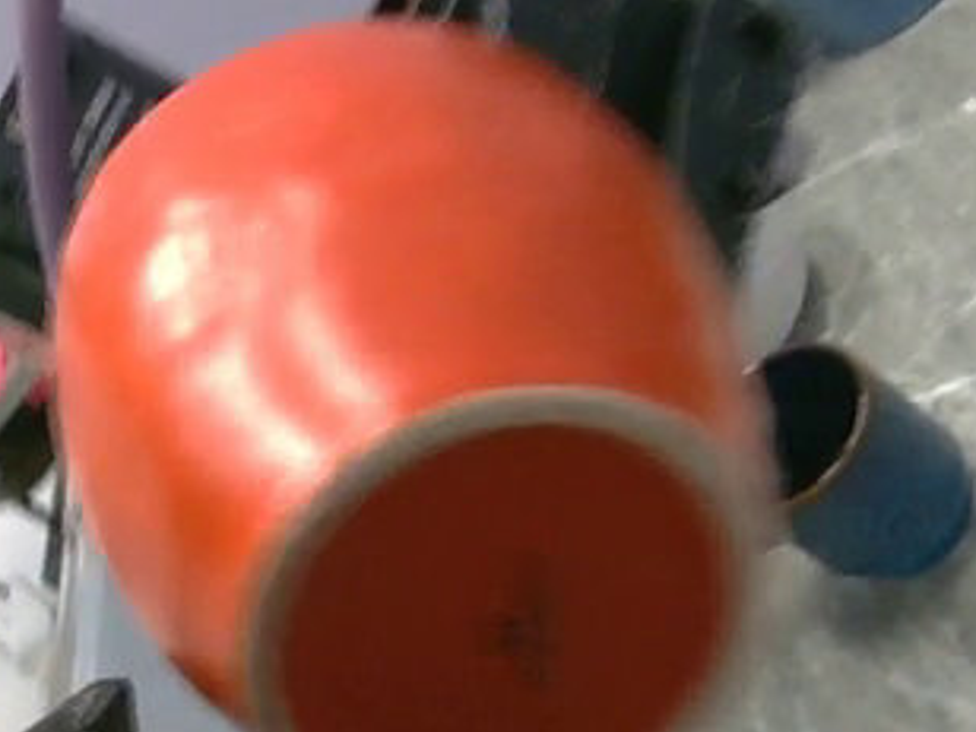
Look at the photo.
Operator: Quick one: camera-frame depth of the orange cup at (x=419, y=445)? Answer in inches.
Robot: Looks like 3.1 in.
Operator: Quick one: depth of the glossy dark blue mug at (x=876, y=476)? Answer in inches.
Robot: Looks like 15.7 in.
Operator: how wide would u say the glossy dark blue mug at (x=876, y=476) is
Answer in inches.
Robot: Approximately 2.3 in.
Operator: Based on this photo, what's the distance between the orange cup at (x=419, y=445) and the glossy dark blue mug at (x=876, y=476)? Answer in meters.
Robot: I'd say 0.361 m.
